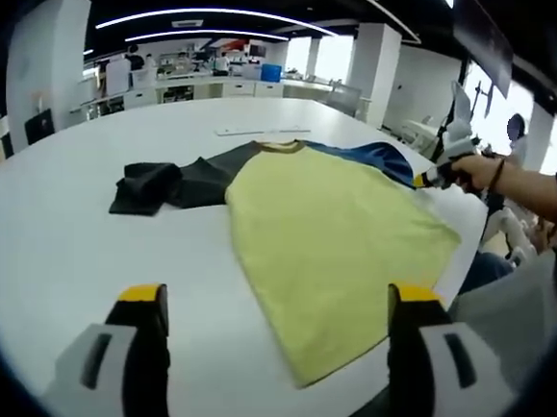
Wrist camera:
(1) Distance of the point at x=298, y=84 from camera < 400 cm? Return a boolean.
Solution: true
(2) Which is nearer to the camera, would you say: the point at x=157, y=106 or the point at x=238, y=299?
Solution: point at x=238, y=299
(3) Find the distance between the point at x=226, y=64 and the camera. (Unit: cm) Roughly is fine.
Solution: 441
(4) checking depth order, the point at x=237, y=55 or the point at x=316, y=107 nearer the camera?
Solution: point at x=316, y=107
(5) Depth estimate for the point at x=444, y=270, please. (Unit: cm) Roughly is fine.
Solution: 22
